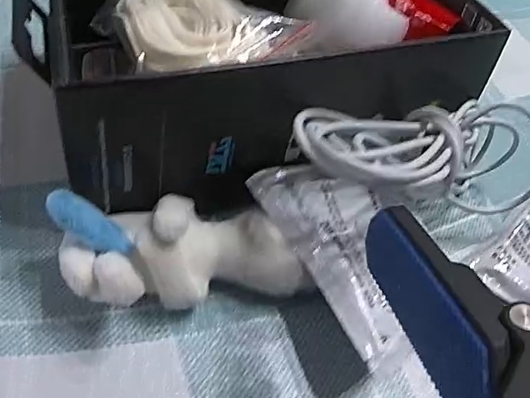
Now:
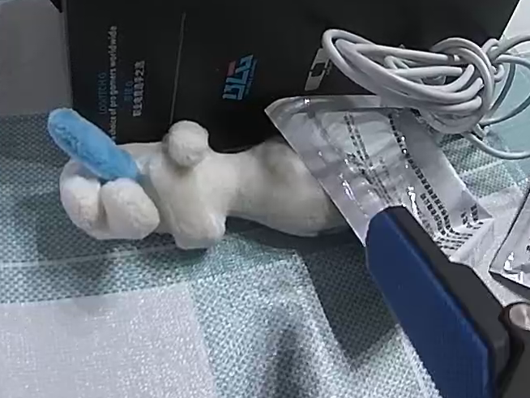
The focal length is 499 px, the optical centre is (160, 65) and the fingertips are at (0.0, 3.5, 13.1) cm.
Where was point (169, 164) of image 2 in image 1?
[154, 239]
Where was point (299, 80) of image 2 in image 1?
[279, 151]
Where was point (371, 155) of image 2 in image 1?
[346, 219]
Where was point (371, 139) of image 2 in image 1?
[347, 204]
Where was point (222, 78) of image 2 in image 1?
[205, 155]
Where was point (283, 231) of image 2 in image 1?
[261, 291]
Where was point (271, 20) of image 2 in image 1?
[249, 104]
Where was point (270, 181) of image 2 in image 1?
[248, 248]
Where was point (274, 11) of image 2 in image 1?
[250, 97]
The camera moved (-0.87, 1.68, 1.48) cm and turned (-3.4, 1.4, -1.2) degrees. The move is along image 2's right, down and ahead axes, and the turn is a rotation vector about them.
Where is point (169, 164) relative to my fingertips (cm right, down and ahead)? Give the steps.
Same point in image 1: (154, 239)
Lens distortion: too large to triangulate
Depth ~ 13.2 cm
Right of the camera = (x - centre x) * depth / focal length = (169 - 160) * 13.2 / 499 = 0.2 cm
Down from the camera = (y - centre y) * depth / focal length = (164 - 65) * 13.2 / 499 = 2.6 cm
From the fingertips = (right, down, depth) - fingertips = (0.2, 2.6, 13.2) - (0.0, 3.5, 13.1) = (0.2, -0.9, 0.1) cm
Between the fingers? yes
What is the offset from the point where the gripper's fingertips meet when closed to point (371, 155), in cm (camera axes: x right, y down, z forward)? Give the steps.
Same point in image 1: (346, 219)
Lens distortion: large, but it mostly cancels out here
Without the rotation = (346, 219) rotated by (3.4, -1.4, 1.2) degrees = (326, 190)
Disparity in x = 326 - 371 = -45 px
Pixels from centre = 326 - 160 = 166 px
Depth = (focal length * move right - pixels from centre * move ahead) / disparity = (499 * (-0.87) - 166 * 1.48) / (-45) = (-434.13 - 245.68) / (-45) = -679.81 / (-45) = 15.1 cm
Right of the camera ~ 6.9 cm
Down from the camera ~ 2.9 cm
From the fingertips = (right, down, depth) - fingertips = (6.9, 2.9, 15.1) - (0.0, 3.5, 13.1) = (6.9, -0.6, 2.0) cm
Between the fingers? no
